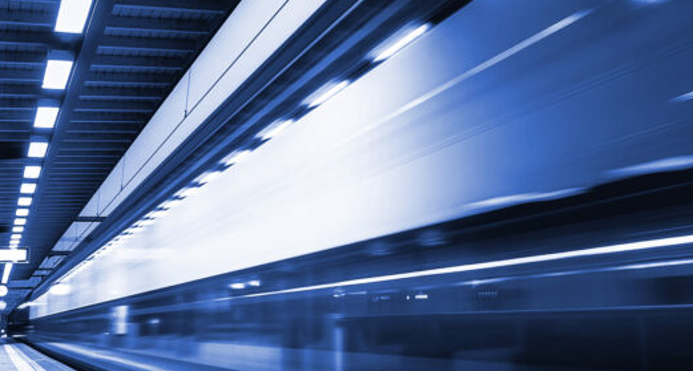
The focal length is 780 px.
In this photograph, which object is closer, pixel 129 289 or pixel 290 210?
pixel 290 210

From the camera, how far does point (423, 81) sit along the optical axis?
124 inches

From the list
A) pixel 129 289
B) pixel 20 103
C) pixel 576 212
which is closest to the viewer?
pixel 576 212

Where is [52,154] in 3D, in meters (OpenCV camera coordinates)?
(-5.43, -0.60, 15.31)

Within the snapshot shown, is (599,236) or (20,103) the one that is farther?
(20,103)

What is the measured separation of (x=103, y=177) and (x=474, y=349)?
16.6 meters

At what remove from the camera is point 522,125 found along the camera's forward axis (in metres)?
2.41

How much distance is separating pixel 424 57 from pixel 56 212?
22664 mm

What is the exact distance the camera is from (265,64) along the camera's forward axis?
5.27 meters

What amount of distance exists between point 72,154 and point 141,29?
7.21 m

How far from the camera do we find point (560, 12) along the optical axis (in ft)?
7.52

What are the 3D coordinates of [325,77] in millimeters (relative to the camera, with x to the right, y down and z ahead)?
(-109, -592, 4265)

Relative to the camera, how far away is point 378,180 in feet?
11.2

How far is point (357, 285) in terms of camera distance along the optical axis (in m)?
3.49

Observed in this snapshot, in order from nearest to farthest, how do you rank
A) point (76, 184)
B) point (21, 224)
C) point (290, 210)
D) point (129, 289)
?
point (290, 210)
point (129, 289)
point (76, 184)
point (21, 224)

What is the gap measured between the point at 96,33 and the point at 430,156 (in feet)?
22.3

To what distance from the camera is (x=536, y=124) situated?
2.33 metres

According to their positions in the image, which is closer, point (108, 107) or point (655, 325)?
point (655, 325)

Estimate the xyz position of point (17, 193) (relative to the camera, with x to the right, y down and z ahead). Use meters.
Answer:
(-8.33, 0.17, 21.15)

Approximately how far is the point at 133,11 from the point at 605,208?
7.60m

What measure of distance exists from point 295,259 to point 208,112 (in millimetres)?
3910

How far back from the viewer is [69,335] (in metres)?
19.1

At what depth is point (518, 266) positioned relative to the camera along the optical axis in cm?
238
